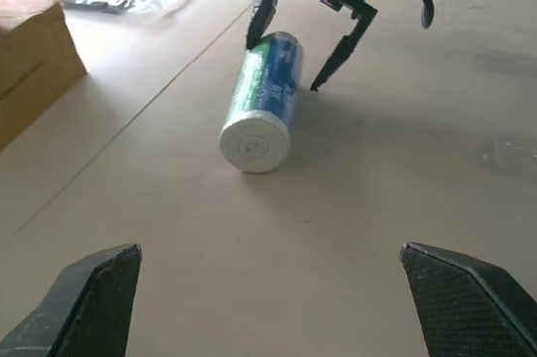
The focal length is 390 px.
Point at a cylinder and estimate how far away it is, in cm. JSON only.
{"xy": [254, 141], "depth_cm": 28.8}
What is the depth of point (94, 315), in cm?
6.9
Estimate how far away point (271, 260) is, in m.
0.262
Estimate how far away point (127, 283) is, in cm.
8.7
